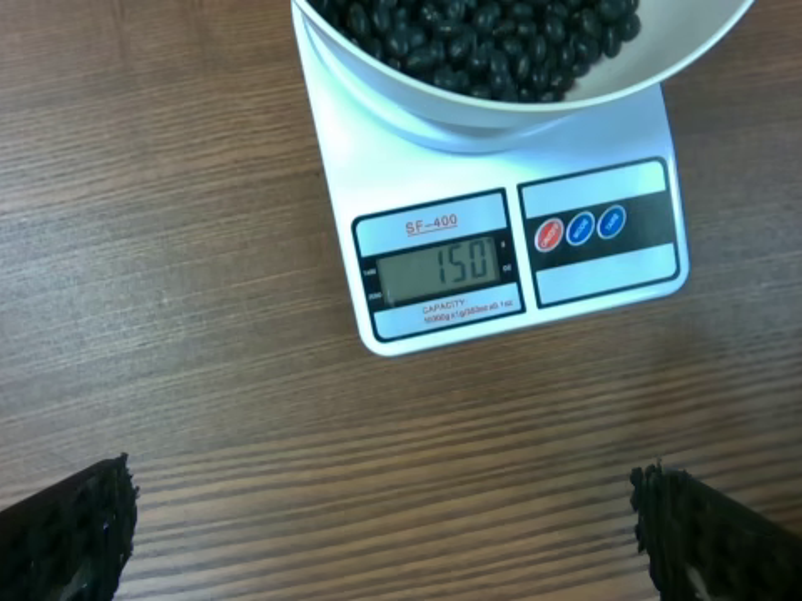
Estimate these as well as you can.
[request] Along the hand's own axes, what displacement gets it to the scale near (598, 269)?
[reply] You'd move 3.5 in to the right, 0.8 in down and 6.0 in forward.
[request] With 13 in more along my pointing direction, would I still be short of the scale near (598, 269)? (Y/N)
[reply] N
